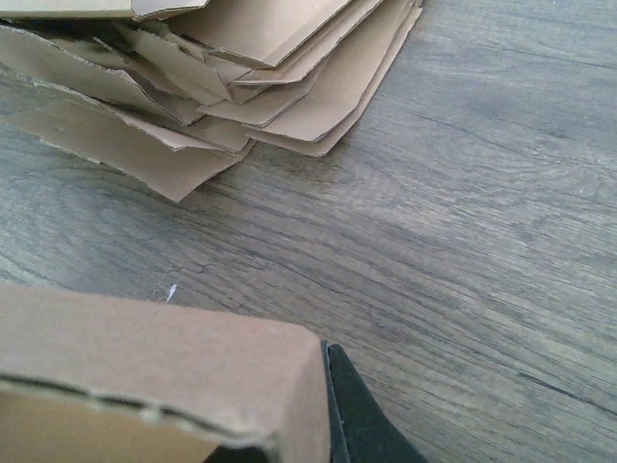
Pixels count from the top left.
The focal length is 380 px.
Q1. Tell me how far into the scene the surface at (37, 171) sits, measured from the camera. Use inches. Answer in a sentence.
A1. Seen from the camera, the surface at (37, 171) lies at a depth of 11.1 in.

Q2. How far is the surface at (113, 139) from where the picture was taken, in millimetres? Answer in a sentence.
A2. The distance between the lens and the surface at (113, 139) is 248 mm.

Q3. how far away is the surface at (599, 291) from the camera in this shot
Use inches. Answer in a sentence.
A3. Along the camera's viewing axis, the surface at (599, 291) is 7.6 in out.

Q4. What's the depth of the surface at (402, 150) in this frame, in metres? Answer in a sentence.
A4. Looking through the camera, the surface at (402, 150) is about 0.250 m away.

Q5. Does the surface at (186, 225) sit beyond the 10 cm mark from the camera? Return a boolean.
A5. True

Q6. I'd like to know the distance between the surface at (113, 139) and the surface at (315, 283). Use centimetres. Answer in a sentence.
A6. Measured point to point, the surface at (113, 139) and the surface at (315, 283) are 16.5 cm apart.

